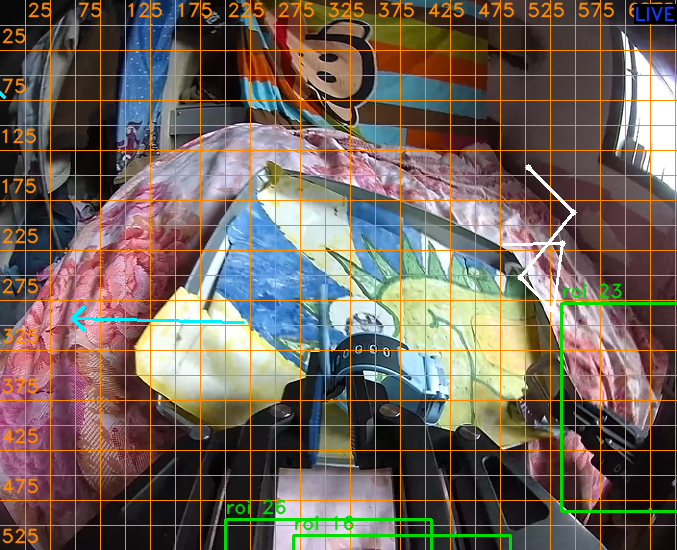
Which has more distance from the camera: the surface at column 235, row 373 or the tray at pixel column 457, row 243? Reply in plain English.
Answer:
The tray at pixel column 457, row 243 sits farther back.
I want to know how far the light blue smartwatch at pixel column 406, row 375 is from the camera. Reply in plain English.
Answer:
Roughly 10.8 centimetres.
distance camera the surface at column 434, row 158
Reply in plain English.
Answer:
Roughly 115.4 centimetres from the viewpoint.
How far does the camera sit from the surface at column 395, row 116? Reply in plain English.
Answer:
Looks like 118.8 centimetres.
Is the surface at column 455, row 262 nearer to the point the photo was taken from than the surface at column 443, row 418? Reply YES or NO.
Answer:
NO.
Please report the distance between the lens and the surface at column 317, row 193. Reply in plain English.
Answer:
26.6 centimetres from the camera.
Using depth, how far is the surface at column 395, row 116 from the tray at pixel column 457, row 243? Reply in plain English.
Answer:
Looks like 130.5 centimetres.
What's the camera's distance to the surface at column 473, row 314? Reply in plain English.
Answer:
Estimated at 24.6 centimetres.
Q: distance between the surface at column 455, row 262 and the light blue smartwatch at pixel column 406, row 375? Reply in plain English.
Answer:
Just about 22.9 centimetres.
